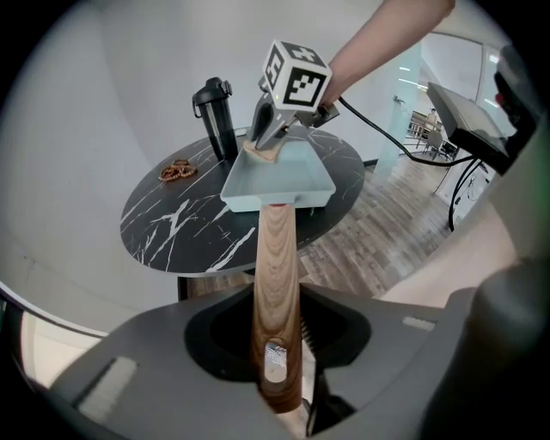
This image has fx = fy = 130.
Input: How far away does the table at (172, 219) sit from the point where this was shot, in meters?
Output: 0.212
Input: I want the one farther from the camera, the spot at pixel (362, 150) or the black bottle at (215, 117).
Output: spot at pixel (362, 150)
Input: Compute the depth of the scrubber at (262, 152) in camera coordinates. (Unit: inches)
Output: 10.3
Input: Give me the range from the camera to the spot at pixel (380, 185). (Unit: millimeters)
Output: 1216
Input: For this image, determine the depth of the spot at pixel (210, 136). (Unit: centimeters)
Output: 30.0
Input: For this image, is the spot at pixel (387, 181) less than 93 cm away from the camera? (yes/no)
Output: no
